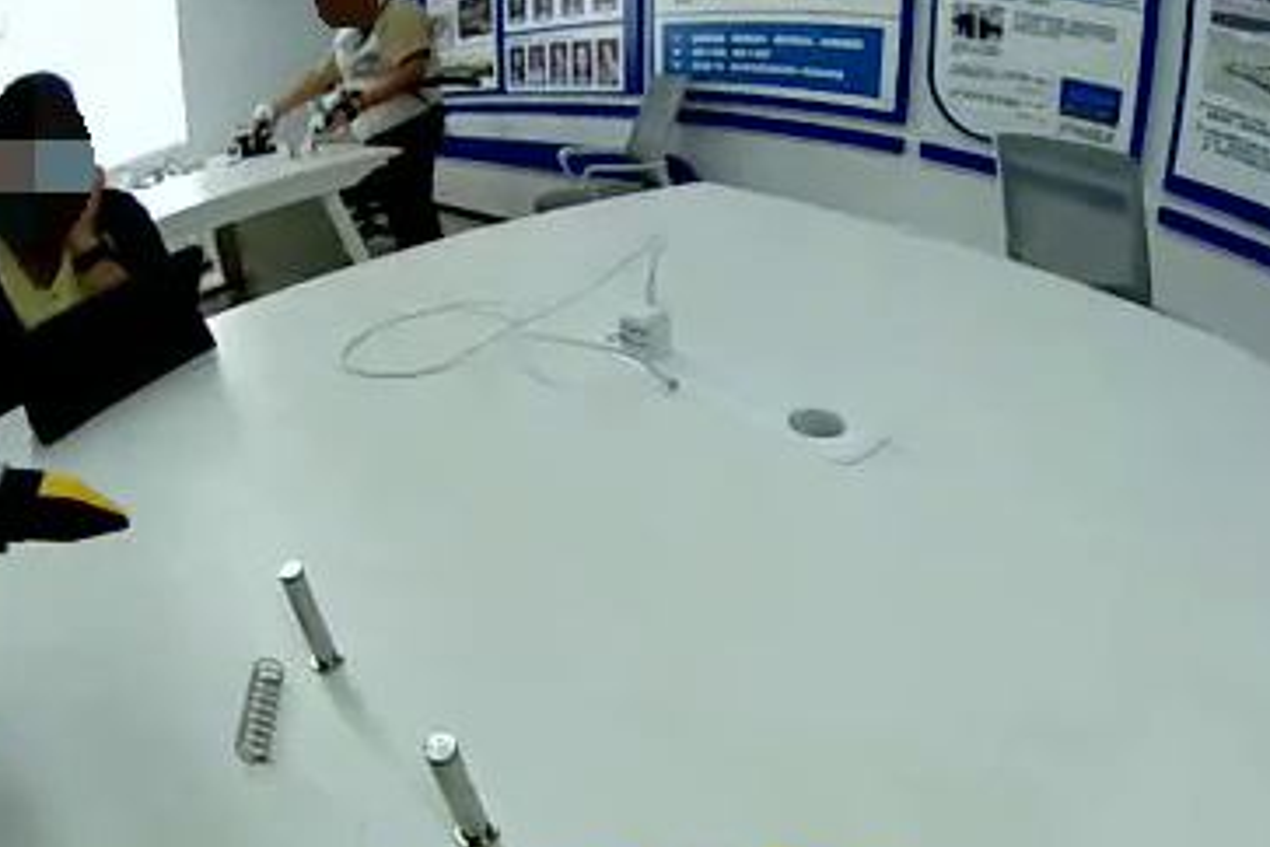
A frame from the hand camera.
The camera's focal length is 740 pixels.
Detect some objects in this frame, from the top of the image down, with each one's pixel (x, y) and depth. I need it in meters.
1. gray office chair: [641, 162]; 2.605 m
2. white desk: [225, 194]; 1.683 m
3. gray office chair: [1072, 208]; 1.228 m
4. white power adapter: [645, 337]; 0.561 m
5. silver metal pin: [327, 656]; 0.306 m

